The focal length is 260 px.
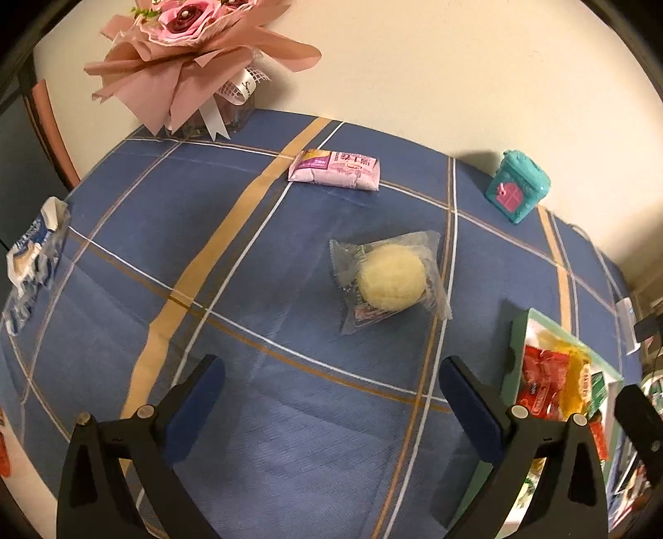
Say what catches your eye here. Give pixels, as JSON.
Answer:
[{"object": "clear-wrapped bun", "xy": [389, 282]}]

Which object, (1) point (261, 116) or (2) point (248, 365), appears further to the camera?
(1) point (261, 116)

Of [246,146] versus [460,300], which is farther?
[246,146]

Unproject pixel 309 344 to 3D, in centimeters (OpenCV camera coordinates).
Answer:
(-1.7, 4.9, 20.3)

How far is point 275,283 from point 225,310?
0.169 ft

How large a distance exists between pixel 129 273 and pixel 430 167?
0.425 meters

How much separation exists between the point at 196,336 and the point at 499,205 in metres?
0.425

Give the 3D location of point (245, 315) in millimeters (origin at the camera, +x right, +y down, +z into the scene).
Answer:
(-72, 27, 208)

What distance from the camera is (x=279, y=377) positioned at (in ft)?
0.614

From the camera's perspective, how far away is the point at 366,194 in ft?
0.947

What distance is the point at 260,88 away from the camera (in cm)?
36.1

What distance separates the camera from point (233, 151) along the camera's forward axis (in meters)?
0.319

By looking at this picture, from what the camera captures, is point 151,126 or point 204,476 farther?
point 151,126

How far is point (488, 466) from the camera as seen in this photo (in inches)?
5.52

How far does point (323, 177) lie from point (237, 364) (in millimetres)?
213

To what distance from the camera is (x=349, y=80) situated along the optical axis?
1.045 ft

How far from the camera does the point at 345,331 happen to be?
8.27 inches

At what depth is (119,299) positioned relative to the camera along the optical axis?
0.198 meters
